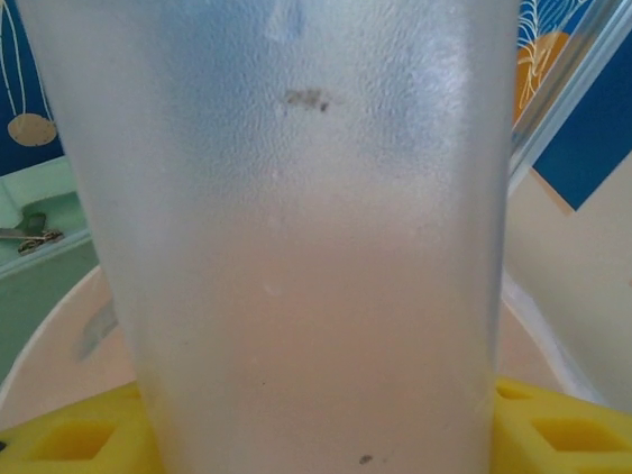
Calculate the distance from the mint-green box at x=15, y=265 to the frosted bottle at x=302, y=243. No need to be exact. About 30 centimeters
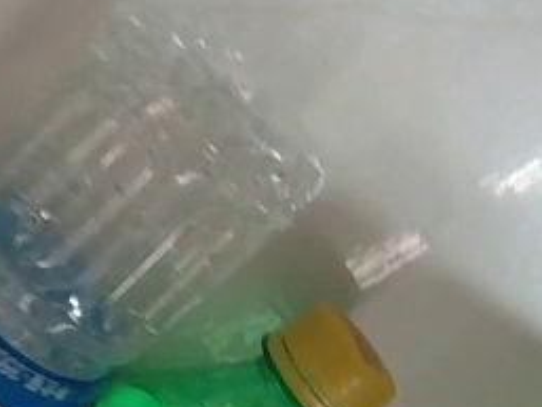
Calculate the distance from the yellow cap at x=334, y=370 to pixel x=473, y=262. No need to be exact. About 6 centimeters
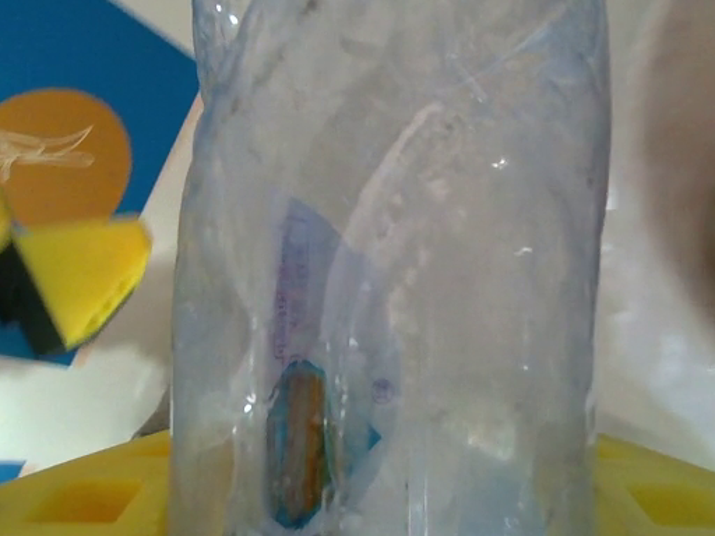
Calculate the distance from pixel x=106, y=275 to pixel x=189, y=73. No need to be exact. About 50 centimeters
